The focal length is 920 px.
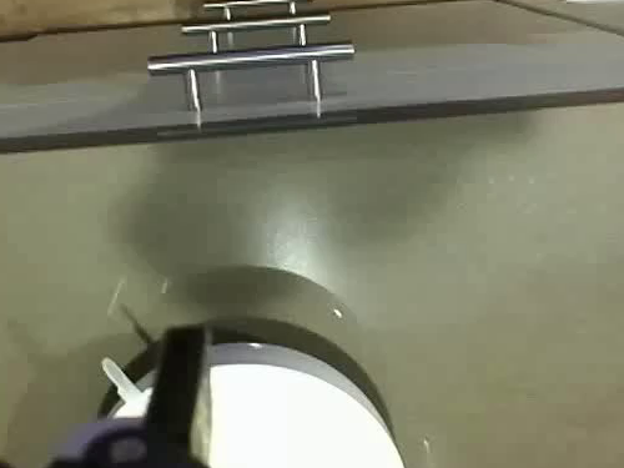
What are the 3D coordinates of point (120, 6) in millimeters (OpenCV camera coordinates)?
(-274, -323, 1317)

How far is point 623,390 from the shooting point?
0.514 m

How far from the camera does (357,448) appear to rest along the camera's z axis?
436 mm

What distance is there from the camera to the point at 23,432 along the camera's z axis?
502 millimetres

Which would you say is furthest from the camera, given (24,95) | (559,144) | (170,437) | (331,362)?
(24,95)

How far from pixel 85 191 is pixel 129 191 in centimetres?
2.2

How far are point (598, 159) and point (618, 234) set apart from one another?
4.3 centimetres

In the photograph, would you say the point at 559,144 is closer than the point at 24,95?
Yes

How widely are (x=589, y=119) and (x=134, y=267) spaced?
244 millimetres

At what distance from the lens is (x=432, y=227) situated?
1.569ft

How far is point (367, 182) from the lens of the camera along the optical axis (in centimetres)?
46.9

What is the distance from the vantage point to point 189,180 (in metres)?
0.463

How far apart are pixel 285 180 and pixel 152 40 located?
69.3 centimetres

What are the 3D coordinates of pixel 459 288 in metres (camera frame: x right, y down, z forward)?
(0.079, 0.030, 0.489)

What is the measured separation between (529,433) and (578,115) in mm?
182

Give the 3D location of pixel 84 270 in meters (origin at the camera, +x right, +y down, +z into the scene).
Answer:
(-0.119, 0.019, 0.474)

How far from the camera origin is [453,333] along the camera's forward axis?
498 mm

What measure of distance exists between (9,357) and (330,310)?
175 millimetres

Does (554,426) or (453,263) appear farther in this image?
(554,426)

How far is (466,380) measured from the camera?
1.662 feet

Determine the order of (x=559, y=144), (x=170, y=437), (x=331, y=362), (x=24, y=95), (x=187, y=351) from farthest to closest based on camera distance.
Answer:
(x=24, y=95) > (x=331, y=362) > (x=559, y=144) > (x=187, y=351) > (x=170, y=437)

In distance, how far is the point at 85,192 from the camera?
1.516 ft

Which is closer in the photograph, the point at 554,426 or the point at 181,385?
the point at 181,385
